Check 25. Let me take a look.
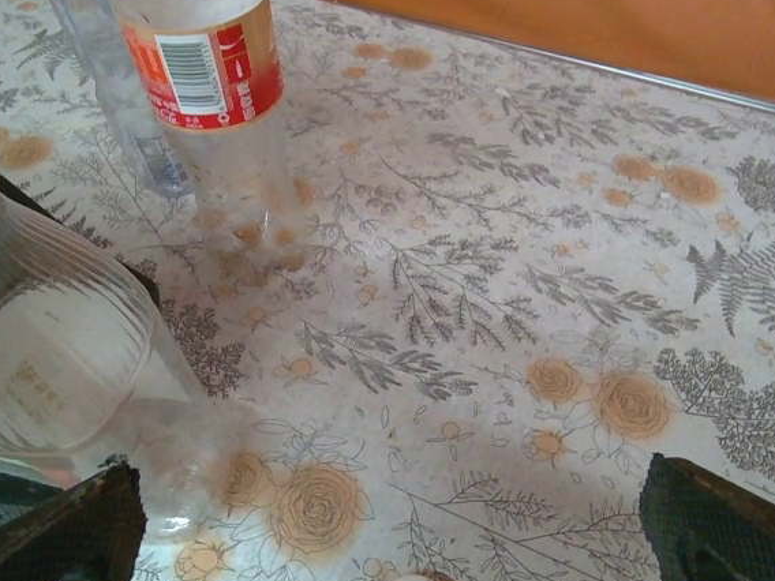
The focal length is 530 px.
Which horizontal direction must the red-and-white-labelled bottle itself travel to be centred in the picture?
Right

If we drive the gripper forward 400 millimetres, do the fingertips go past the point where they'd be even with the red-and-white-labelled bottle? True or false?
True

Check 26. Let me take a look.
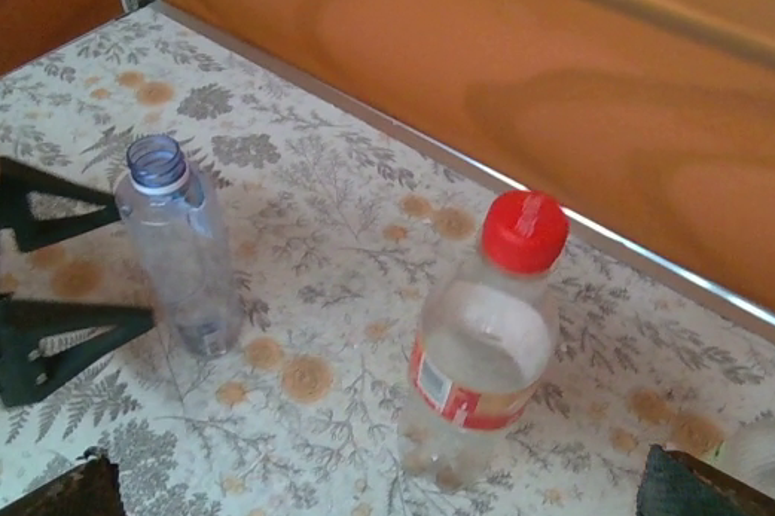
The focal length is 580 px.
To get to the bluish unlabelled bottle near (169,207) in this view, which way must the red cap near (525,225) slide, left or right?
Left

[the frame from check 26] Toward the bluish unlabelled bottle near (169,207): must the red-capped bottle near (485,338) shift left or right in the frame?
Left

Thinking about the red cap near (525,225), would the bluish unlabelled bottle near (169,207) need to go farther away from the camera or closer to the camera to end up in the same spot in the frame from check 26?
Closer

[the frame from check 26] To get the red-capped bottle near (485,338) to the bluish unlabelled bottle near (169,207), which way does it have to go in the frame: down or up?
Up

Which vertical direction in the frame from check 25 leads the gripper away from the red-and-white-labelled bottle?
Down

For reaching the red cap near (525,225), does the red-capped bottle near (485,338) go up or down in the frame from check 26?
Up

